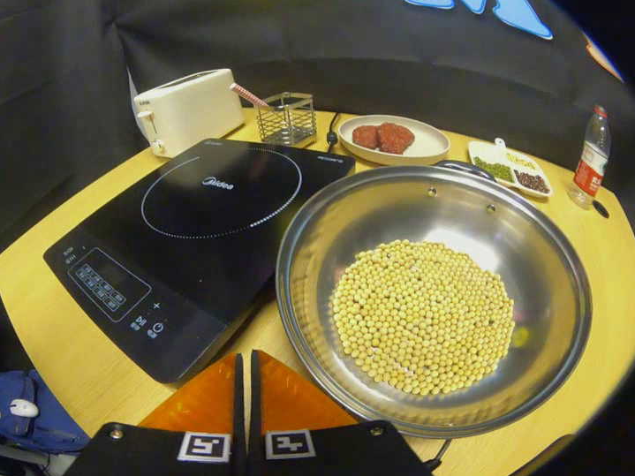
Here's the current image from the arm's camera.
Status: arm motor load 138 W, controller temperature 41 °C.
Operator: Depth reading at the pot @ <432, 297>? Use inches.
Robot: 9.5
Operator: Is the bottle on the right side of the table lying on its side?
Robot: No, the bottle is standing upright.
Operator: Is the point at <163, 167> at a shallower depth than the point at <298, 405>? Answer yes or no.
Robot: No
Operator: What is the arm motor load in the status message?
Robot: 138 W
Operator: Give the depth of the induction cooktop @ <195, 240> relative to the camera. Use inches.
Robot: 9.7
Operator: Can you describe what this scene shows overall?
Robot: A light wooden table is set up with cooking items, including a flat electric cooktop, a toaster, a small wire basket and a large metal pan holding many small round yellowish beans or balls. Behind the pan are a plate with reddish-brown patties, a divided dish of small foods and a bottle. A gripper with orange fingers reaches in from the bottom, and dark material hangs behind the table.
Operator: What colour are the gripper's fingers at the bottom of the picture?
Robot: The gripper's fingers are orange.
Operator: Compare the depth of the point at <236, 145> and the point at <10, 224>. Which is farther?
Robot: point at <10, 224>
